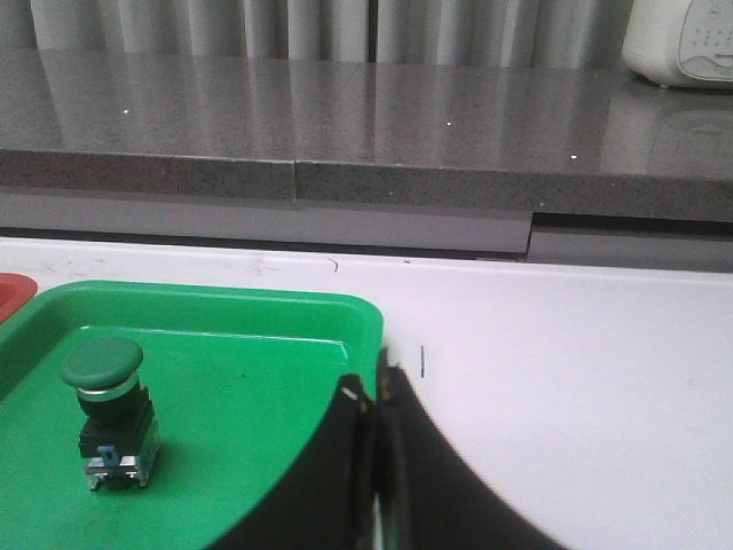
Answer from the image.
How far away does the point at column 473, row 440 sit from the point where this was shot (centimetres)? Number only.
34

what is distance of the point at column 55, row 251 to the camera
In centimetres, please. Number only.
55

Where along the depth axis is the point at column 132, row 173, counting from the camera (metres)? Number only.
0.53

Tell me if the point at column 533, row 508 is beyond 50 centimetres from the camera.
No

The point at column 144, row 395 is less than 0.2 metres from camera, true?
No

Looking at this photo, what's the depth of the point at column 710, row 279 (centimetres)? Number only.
53

